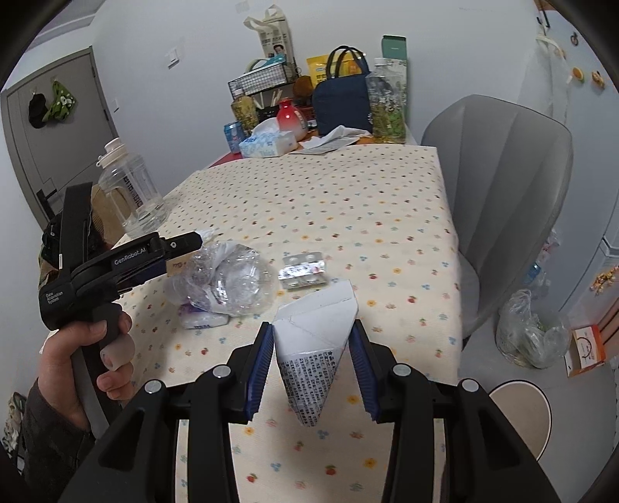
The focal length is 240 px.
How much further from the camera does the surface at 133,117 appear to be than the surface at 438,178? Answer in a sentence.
The depth offset of the surface at 133,117 relative to the surface at 438,178 is 66.7 cm.
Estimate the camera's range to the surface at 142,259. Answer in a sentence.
The depth at the surface at 142,259 is 15.1 cm.
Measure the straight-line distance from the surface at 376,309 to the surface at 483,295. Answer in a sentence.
The surface at 483,295 lies at a distance from the surface at 376,309 of about 45.8 cm.
